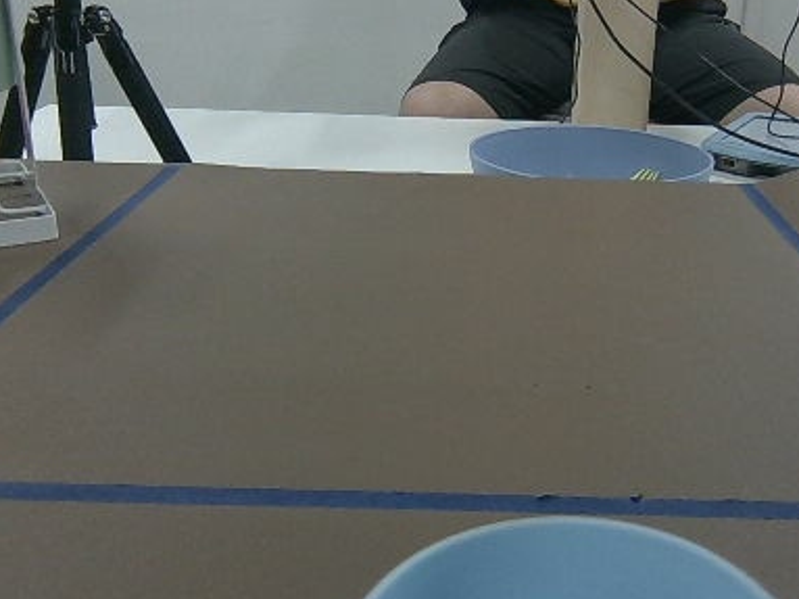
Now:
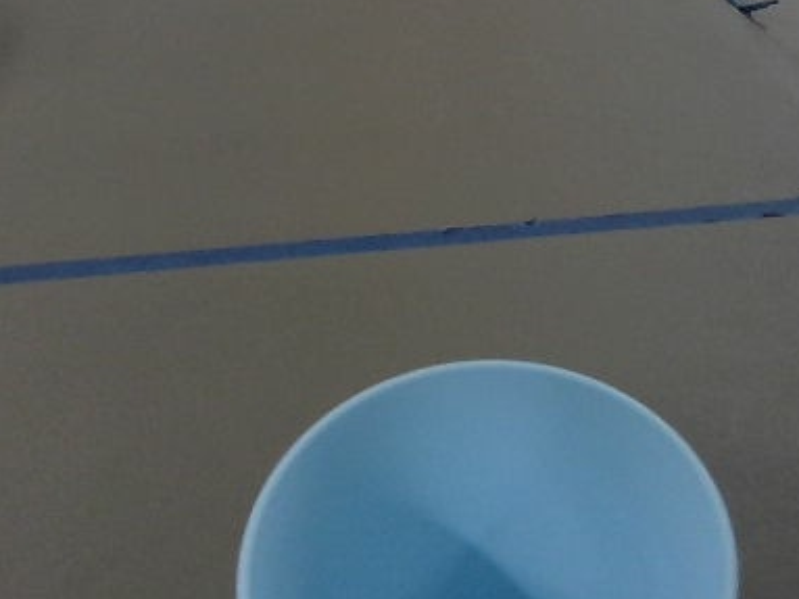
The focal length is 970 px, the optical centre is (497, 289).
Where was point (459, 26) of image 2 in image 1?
[573, 303]
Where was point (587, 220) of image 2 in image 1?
[700, 503]
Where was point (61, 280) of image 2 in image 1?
[125, 504]
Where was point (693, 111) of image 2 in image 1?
out of view
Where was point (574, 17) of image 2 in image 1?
[690, 305]
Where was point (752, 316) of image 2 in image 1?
out of view
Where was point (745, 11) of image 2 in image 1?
out of view
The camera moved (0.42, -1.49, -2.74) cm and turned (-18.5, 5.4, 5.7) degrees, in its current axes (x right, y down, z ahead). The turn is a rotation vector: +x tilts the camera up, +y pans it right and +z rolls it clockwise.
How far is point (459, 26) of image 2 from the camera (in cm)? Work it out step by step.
Match in image 1: (573, 303)
Lens distortion: small
With the camera's turn undone = (573, 303) rotated by (18.5, -5.4, -5.7) degrees = (467, -23)
Shift in y = -23 - 26 = -49 px
Pixels from centre = -23 - 289 = -312 px
Depth = (focal length × move down - pixels from centre × move ahead) / shift = (970 × (-1.49) - (-312) × (-2.74)) / (-49) = (-1445.3 - 854.88) / (-49) = -2300.18 / (-49) = 46.9 cm
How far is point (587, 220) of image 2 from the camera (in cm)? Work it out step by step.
Match in image 1: (700, 503)
Lens distortion: small
With the camera's turn undone = (700, 503) rotated by (18.5, -5.4, -5.7) degrees = (607, 169)
Shift in y = 169 - 220 = -51 px
Pixels from centre = 169 - 289 = -120 px
Depth = (focal length × move down - pixels from centre × move ahead) / shift = (970 × (-1.49) - (-120) × (-2.74)) / (-51) = (-1445.3 - 328.8) / (-51) = -1774.1 / (-51) = 34.8 cm
